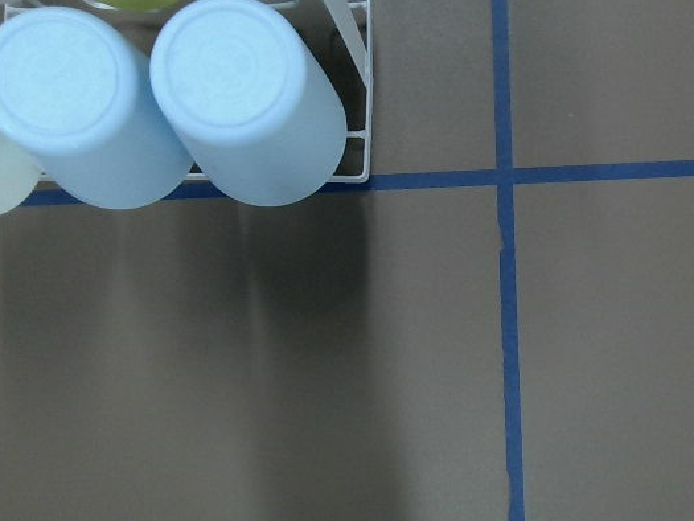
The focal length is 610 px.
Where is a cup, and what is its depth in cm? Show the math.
Pixel: (77, 105)
Opposite edges: (38, 161), (138, 51)
Apparent span = sqrt((138 - 38)^2 + (161 - 51)^2) = 149 px
Real span ≈ 5.7 cm
Distance from the camera = focal length * real span / apparent span = 610 * 5.7 / 149 = 23.3 cm
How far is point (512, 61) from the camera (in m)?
0.374
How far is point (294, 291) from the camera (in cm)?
38.0
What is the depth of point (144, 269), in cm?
38.4
